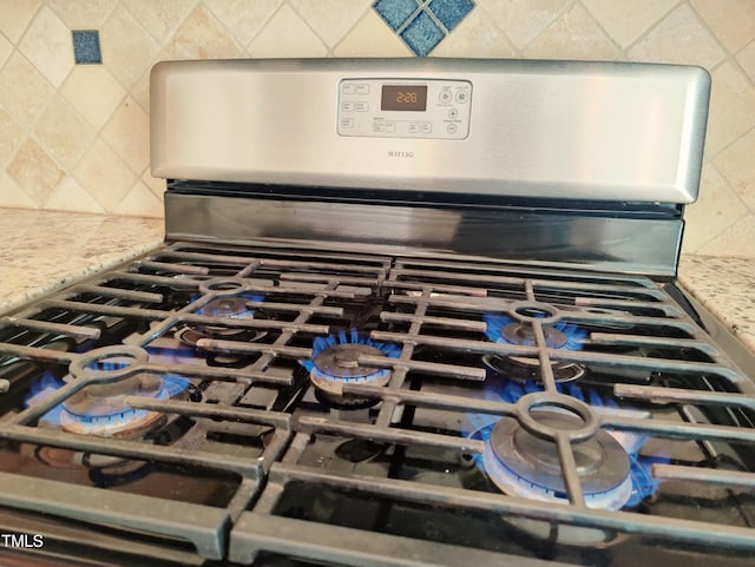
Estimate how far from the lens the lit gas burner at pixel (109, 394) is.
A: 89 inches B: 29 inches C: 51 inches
B: 29 inches
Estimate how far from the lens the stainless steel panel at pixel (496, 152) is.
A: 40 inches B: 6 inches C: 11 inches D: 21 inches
A: 40 inches
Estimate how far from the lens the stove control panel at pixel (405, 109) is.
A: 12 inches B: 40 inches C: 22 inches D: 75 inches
B: 40 inches
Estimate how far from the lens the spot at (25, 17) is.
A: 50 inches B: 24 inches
A: 50 inches
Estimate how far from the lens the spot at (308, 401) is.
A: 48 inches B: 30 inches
B: 30 inches
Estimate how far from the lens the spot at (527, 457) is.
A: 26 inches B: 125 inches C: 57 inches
A: 26 inches
